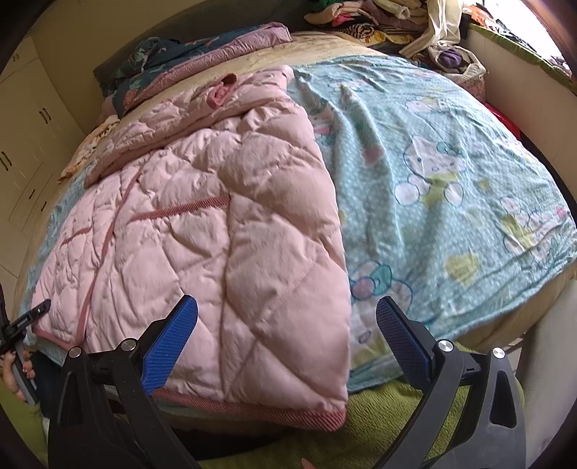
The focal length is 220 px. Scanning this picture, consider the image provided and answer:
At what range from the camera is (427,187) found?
18.4 cm

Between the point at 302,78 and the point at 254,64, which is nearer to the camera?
the point at 302,78

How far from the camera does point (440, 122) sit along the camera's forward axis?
231mm

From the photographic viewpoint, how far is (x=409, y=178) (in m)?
0.197

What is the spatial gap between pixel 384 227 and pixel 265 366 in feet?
0.439

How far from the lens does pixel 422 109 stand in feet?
0.844

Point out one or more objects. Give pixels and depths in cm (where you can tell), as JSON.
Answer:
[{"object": "sheet", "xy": [451, 188], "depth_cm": 16.8}, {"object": "quilted coat", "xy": [224, 224], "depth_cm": 18.3}, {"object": "folded blanket", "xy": [216, 54], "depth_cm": 89.5}, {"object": "bed", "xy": [541, 299]}]

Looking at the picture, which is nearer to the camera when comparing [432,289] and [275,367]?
[275,367]

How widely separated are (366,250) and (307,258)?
54 mm

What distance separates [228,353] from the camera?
12.5cm

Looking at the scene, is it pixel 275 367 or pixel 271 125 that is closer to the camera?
pixel 275 367

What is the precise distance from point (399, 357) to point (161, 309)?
0.162m

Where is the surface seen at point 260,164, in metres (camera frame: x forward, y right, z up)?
(0.194, -0.024, 0.066)

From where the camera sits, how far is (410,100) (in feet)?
0.919

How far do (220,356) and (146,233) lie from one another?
5.70 inches

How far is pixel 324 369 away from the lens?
4.04 inches

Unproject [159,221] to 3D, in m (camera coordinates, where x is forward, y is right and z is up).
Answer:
(0.201, -0.132, 0.015)

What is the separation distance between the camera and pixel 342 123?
0.238 metres
